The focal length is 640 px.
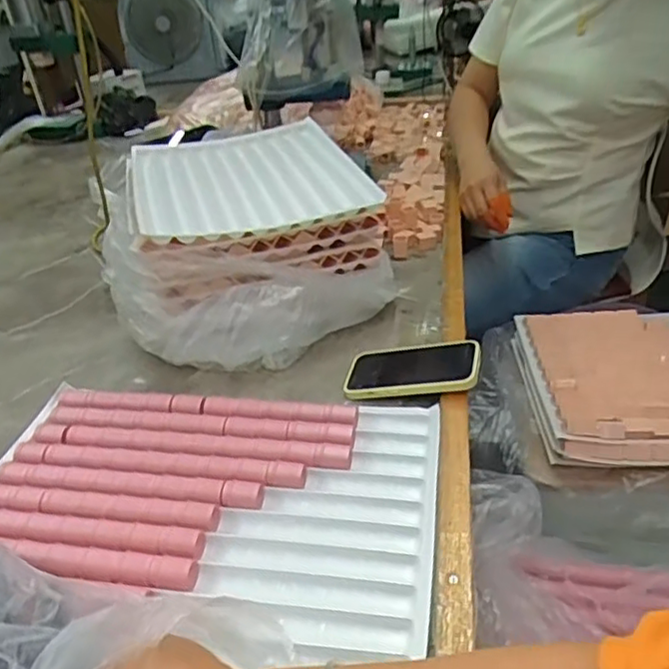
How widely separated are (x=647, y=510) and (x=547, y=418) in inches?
6.89

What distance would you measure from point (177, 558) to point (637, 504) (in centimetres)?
63.3

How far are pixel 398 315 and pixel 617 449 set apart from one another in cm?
34.7

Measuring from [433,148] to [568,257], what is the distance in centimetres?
40.0

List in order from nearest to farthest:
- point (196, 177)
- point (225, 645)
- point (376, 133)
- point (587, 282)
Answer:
point (225, 645), point (196, 177), point (587, 282), point (376, 133)

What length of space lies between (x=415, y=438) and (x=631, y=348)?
21.49 inches

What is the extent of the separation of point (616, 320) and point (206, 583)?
0.837 metres

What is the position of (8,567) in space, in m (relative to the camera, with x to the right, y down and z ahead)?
(-0.233, 0.167, 0.457)

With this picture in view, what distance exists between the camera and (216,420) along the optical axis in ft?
2.219

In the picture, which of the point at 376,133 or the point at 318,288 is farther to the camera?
the point at 376,133

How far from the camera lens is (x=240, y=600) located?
0.503m

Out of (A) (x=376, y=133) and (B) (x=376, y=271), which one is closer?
(B) (x=376, y=271)

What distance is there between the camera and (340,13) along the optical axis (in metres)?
1.096

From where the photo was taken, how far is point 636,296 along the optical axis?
1.309 m

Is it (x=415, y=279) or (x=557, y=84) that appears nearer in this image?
(x=415, y=279)

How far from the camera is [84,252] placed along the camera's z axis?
3.732 ft

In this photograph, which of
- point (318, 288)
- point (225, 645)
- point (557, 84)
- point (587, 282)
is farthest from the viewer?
point (587, 282)

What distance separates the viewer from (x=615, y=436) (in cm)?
86.7

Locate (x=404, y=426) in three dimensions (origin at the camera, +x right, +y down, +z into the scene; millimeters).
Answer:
(74, 97, 668)

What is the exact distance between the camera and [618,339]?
3.412 feet

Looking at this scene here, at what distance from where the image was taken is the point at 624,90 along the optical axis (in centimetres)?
103.6

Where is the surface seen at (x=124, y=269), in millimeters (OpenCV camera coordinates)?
(-256, -80, 778)

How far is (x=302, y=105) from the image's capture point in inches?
50.89
